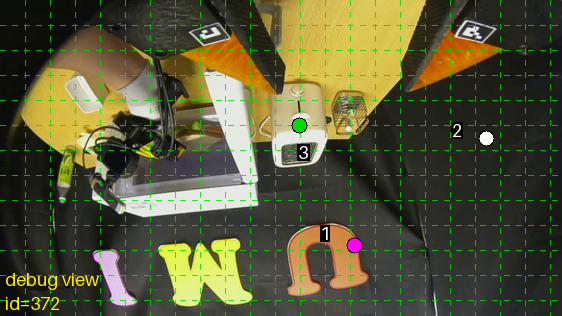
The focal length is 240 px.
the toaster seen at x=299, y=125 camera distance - 18.4 in
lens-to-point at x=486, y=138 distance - 20.2 in
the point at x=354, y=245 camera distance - 29.3 in
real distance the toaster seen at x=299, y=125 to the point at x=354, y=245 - 21.9 in
